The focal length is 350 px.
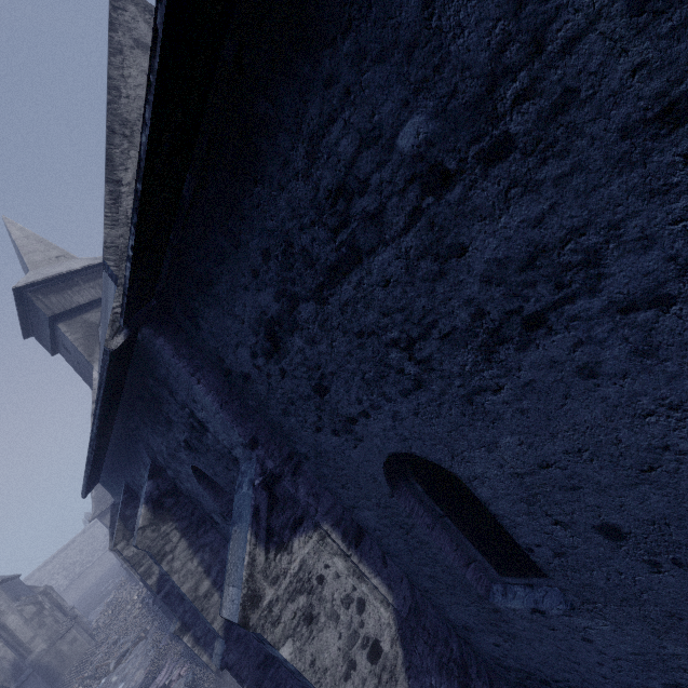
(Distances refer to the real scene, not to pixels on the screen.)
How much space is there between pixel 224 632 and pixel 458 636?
4736mm

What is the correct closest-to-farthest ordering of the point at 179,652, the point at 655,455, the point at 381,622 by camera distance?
the point at 655,455 → the point at 381,622 → the point at 179,652

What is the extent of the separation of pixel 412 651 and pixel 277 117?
19.2 feet

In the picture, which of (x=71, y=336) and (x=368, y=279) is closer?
(x=368, y=279)

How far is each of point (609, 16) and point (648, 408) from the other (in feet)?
6.22

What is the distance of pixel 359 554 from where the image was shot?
4430 mm

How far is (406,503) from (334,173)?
3402 mm

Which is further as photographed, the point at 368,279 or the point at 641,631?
the point at 641,631

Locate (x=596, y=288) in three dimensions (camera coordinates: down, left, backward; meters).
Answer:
(-0.29, -1.33, -1.81)

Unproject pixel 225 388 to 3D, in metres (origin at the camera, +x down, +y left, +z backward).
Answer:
(0.57, 1.52, -4.42)

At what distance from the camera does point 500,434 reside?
2.62 m

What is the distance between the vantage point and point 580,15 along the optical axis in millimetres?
1370

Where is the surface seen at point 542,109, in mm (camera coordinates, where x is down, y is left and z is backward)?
(-1065, -903, -1569)

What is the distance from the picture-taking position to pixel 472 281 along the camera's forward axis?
7.01 ft

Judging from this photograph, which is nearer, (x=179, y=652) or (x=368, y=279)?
(x=368, y=279)

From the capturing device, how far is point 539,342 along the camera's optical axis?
2111 mm

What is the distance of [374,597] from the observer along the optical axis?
4.35 metres

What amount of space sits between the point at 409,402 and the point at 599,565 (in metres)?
1.96

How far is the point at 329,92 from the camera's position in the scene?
2.02 m

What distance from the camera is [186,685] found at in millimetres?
10668

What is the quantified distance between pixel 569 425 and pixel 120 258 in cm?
511

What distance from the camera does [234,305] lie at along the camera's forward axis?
140 inches

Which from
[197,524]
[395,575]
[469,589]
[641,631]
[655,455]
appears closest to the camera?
[655,455]
